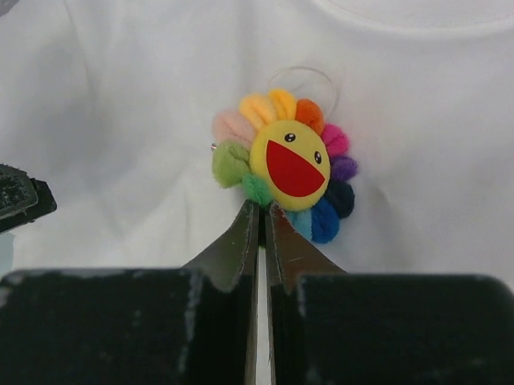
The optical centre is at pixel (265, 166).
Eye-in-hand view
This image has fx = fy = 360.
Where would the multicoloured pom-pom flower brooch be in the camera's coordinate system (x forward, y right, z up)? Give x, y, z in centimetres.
(15.2, 0.5, 0.7)
